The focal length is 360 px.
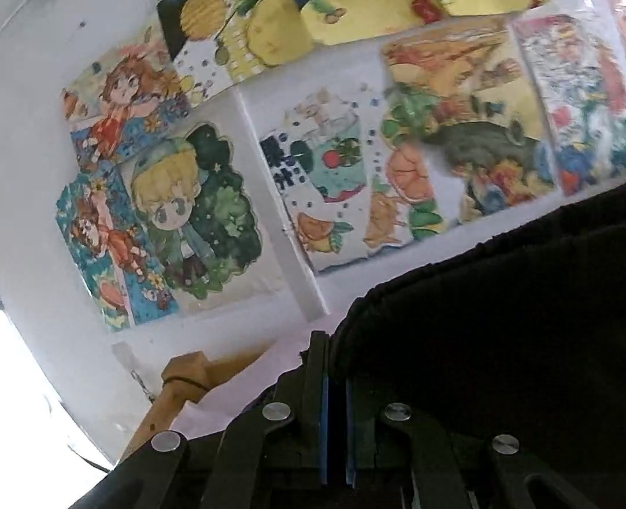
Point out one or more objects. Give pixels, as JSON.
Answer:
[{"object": "large black garment", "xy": [589, 321]}]

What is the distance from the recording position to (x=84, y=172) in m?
0.631

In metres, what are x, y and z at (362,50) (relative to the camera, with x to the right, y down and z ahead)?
(0.082, -0.352, 0.536)

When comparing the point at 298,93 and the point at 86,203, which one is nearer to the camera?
the point at 298,93

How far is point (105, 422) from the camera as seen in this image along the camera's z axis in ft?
2.947

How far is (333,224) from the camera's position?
63.5cm

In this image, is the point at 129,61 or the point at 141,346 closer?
the point at 129,61

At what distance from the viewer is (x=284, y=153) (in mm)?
604

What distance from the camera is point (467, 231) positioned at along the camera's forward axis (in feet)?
2.072

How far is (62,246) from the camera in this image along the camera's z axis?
0.695 m

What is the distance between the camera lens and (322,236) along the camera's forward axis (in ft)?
2.108

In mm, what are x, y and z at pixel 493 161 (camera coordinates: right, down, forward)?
(336, -174, 583)

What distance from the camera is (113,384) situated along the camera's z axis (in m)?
0.825

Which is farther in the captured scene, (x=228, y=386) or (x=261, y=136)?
(x=261, y=136)

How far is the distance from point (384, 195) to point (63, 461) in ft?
4.413

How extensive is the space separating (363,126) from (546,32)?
0.437 metres

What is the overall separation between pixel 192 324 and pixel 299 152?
0.426 m

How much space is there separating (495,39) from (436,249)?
1.399ft
